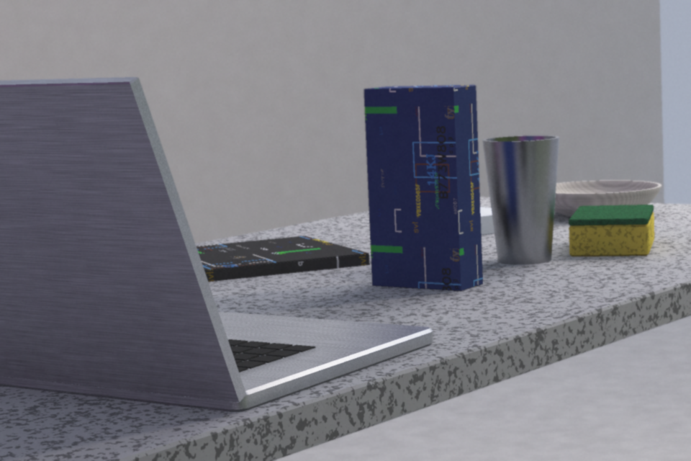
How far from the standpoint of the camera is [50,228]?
1018mm

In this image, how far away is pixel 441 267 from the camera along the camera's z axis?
4.713ft

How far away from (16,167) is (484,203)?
1142 mm

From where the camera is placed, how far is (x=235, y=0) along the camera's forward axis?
5.38 m

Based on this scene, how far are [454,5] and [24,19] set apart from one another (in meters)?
1.80

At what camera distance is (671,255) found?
1.58 m

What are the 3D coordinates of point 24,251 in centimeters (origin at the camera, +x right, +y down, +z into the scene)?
(-19.7, 1.3, 104.3)

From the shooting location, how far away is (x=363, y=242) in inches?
69.82

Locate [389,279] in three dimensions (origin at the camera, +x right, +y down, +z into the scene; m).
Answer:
(0.038, 0.043, 1.468)

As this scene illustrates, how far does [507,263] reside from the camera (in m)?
1.57

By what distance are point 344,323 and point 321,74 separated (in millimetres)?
4459

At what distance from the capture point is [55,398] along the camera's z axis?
1.08 metres

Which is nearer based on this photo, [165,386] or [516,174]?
[165,386]

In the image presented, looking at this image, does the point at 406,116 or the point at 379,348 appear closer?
the point at 379,348

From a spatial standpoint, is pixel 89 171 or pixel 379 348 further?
pixel 379 348

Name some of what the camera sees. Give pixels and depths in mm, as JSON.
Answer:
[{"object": "cup", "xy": [522, 196], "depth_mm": 1550}, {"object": "laptop", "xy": [134, 269], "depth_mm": 999}]

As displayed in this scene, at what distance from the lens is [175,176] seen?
5.26 metres

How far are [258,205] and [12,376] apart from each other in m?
4.39
